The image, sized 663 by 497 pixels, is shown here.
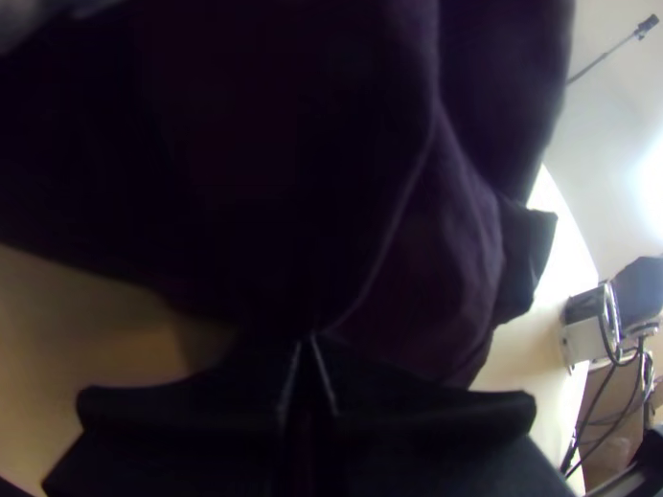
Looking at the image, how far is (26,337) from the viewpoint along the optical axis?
0.257 feet

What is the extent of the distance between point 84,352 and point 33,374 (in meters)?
0.025

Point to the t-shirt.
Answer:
(280, 165)

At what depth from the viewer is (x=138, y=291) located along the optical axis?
110 millimetres

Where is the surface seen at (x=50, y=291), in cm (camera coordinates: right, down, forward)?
(-10.5, 1.6, 9.0)

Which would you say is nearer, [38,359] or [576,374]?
[38,359]

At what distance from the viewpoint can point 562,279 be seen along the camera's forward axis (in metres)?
0.347

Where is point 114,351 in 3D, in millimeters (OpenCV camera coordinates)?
(-78, 38, 97)

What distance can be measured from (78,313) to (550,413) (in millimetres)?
366

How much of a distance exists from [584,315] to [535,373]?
0.414 feet

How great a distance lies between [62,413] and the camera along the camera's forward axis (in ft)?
0.252

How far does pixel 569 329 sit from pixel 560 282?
0.070 m

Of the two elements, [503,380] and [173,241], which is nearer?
[173,241]

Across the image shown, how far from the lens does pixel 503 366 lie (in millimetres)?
215

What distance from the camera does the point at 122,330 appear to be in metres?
0.101

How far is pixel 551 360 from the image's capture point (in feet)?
0.872

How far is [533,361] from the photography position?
0.243m

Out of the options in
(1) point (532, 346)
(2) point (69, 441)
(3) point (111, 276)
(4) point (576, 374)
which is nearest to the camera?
(2) point (69, 441)
